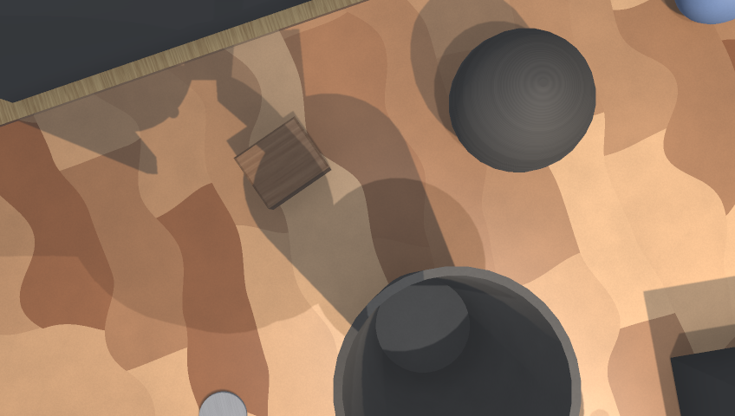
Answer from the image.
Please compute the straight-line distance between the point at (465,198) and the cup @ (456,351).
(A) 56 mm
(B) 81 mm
B
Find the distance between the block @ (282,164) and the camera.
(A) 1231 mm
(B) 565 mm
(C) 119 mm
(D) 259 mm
D
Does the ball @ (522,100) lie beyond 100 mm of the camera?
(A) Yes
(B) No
A
